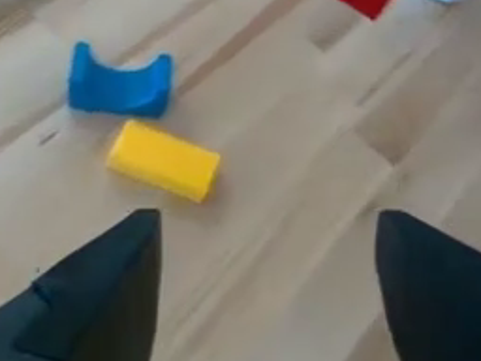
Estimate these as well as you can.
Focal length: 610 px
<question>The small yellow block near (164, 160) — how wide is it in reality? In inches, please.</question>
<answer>1.2 inches</answer>
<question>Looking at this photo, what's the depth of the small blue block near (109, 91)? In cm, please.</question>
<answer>38.4 centimetres</answer>
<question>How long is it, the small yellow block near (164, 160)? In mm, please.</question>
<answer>61 millimetres</answer>
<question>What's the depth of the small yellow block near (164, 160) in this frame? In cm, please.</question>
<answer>36.0 centimetres</answer>
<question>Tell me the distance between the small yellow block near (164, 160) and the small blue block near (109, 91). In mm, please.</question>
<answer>61 millimetres</answer>
